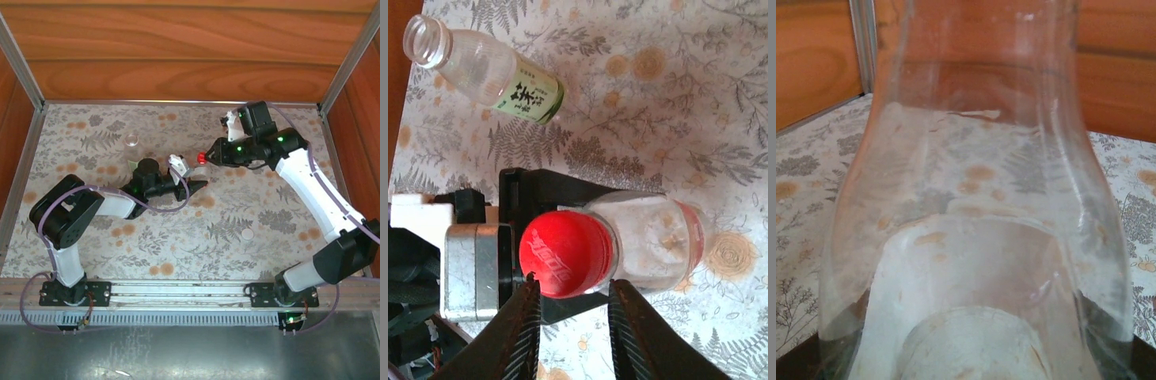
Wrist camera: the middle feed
How far forward, along the gripper's axis, is the red cap at (565, 253) from the tips of the jaws?
14 mm
Alignment to the red cap at (565, 253), two components please: lateral and vertical.
3 mm to the left / 5 mm up
my fingertips and the green-labelled bottle at (488, 71), less than 120 mm apart?
A: Yes
B: No
B
